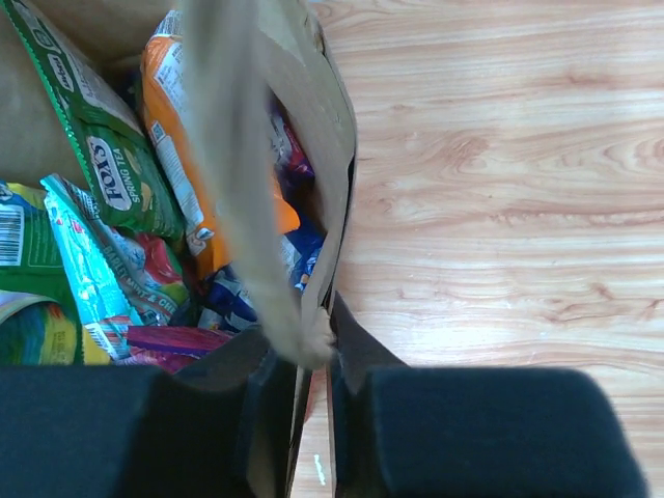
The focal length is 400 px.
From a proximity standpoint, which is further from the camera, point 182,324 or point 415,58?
point 415,58

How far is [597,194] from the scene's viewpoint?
1.063 ft

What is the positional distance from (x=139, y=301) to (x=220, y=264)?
6.8 centimetres

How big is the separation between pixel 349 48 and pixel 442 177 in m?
0.139

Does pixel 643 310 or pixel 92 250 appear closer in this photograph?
pixel 92 250

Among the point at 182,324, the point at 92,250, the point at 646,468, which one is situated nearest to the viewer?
the point at 92,250

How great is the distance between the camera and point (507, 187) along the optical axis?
0.332m

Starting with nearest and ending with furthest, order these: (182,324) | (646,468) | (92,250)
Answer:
(92,250) < (182,324) < (646,468)

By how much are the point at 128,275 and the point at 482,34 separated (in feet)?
1.086

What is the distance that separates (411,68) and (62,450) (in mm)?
366

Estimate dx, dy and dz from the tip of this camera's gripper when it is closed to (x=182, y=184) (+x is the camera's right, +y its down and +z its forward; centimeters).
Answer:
(-9.3, -6.2, 12.4)

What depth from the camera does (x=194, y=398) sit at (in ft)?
0.138

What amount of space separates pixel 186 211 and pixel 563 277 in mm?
298

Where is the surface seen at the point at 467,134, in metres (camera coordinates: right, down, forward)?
(0.116, -0.094, 0.336)

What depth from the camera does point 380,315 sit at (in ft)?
1.119

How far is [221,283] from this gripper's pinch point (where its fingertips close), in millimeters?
156

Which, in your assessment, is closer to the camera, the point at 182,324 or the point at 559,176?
the point at 182,324

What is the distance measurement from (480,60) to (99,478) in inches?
15.02

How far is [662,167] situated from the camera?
31.9 centimetres

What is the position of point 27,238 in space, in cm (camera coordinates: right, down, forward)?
(-18.3, -0.5, 24.2)

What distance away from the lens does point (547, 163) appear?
1.079ft

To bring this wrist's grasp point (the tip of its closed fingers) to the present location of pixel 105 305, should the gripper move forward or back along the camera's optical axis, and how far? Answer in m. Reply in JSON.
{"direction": "forward", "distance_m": 0.066}

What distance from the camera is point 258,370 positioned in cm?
7.5

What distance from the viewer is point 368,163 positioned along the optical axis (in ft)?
1.132

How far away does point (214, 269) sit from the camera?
0.960 ft

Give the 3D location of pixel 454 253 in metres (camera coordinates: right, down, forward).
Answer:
(0.105, 0.006, 0.335)

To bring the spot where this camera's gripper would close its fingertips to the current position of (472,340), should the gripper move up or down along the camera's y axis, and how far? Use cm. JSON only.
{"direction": "down", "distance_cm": 5.8}
